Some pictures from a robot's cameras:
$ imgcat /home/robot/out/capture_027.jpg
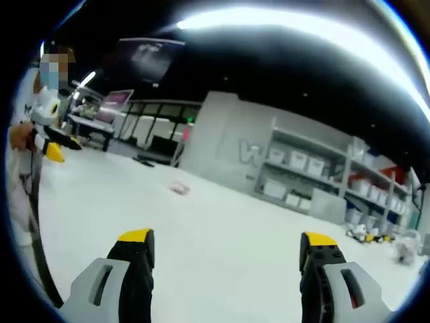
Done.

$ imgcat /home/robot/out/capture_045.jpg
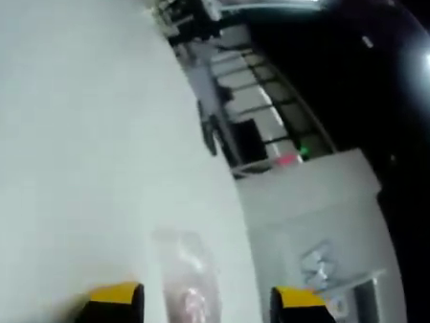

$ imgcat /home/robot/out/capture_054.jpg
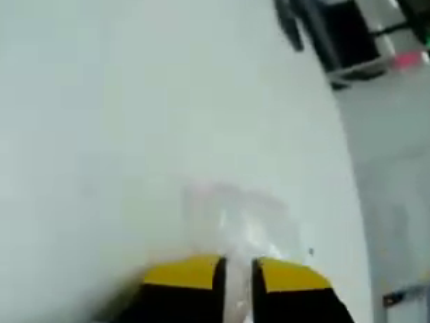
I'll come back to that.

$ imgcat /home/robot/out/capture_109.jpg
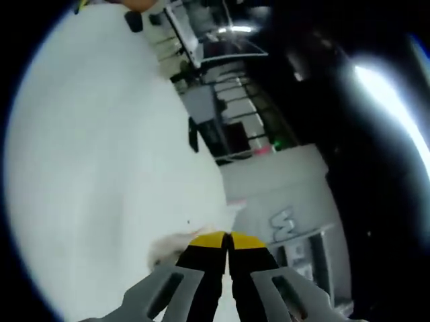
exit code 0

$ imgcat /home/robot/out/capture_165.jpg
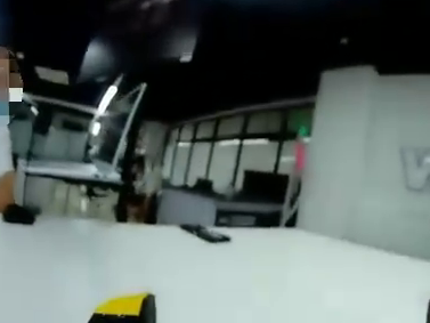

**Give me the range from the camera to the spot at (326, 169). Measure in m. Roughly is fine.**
About 2.5 meters.

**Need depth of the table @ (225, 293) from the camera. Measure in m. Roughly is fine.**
Approximately 0.3 meters.

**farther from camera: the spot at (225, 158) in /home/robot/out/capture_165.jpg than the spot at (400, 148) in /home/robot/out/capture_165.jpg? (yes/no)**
Yes.

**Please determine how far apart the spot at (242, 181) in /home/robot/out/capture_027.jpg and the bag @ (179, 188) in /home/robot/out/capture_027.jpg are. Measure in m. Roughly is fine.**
About 2.4 meters apart.

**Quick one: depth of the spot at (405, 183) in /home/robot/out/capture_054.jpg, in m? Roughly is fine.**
It's roughly 2.1 meters from the lens.

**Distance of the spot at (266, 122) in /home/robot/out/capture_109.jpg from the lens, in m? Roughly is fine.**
Close to 3.8 meters.

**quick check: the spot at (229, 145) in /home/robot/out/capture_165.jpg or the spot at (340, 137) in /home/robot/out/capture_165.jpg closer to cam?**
Going with the spot at (340, 137) in /home/robot/out/capture_165.jpg.

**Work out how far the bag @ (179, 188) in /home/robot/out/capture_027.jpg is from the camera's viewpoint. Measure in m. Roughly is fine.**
Approximately 0.5 meters.

